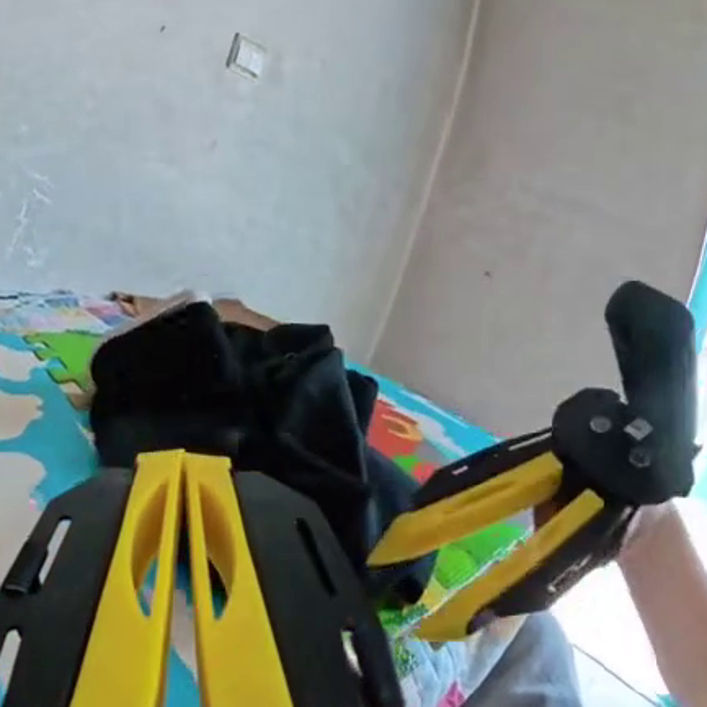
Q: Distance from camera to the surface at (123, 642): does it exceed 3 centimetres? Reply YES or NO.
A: YES
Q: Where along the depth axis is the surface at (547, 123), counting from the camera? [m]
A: Approximately 1.811 metres.
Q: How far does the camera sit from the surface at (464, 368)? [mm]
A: Its depth is about 1968 millimetres.
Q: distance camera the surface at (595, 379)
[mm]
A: The surface at (595, 379) sits about 1736 millimetres away.
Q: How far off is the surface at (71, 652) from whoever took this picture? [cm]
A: 5.1 centimetres or so.
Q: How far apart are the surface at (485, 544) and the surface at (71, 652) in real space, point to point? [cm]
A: Roughly 50.7 centimetres in a straight line.
